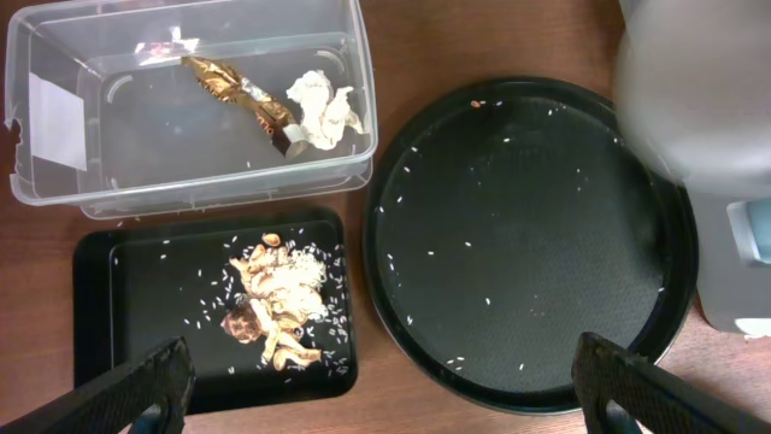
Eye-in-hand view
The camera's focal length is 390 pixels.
how far to the gold foil wrapper from gripper tips in each direction
(Unit: cm) 16.8 centimetres left; 1.2 centimetres up; 37.1 centimetres forward
